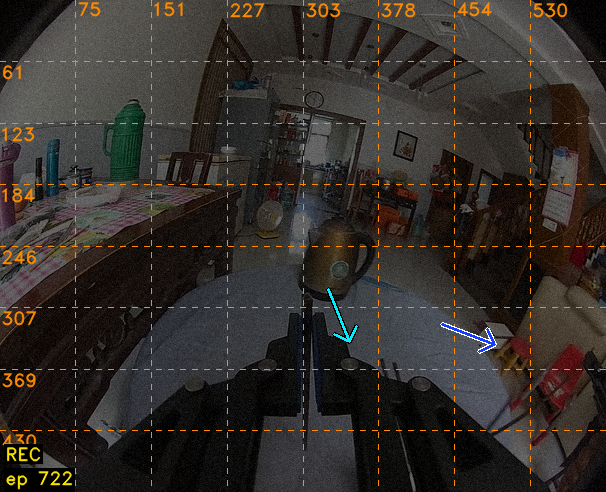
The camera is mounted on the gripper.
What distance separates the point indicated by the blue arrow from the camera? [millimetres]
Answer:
1271
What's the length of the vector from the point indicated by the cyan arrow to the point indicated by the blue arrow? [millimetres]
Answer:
1667
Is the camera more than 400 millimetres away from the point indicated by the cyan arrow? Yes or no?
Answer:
Yes
